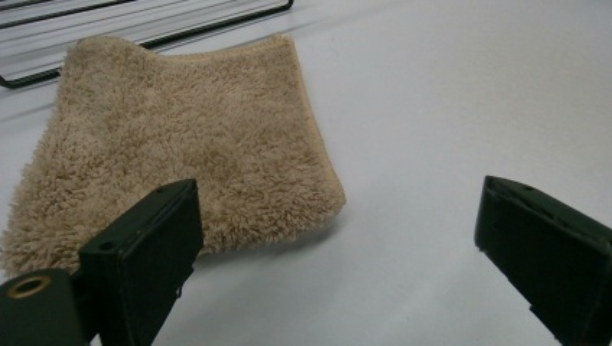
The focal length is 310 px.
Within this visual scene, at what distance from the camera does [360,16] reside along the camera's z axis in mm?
258

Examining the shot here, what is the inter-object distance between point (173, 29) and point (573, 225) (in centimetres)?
24.9

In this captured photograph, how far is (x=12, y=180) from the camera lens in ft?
0.474

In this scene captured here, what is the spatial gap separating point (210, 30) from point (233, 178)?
14.7 cm

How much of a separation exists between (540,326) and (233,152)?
0.147 meters

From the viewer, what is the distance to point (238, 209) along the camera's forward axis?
12.6 centimetres

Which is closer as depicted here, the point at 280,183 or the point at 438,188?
the point at 280,183

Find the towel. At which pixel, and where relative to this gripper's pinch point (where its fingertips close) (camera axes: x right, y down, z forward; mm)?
(186, 144), offset (-64, -20, 28)

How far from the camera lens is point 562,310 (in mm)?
67

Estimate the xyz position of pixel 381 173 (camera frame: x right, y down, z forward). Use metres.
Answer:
(0.039, 0.000, 0.165)

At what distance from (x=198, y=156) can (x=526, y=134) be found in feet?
0.628

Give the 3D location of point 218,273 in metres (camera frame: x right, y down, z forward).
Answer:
(-0.036, 0.041, 0.128)

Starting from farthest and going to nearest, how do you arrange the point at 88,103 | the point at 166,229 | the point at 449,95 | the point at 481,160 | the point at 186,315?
the point at 449,95, the point at 481,160, the point at 88,103, the point at 186,315, the point at 166,229

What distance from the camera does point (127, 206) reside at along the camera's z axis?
0.119 meters

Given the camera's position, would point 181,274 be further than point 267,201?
No

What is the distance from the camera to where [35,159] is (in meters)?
0.124

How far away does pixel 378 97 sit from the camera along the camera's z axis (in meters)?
0.201

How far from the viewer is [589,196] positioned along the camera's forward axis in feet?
0.548
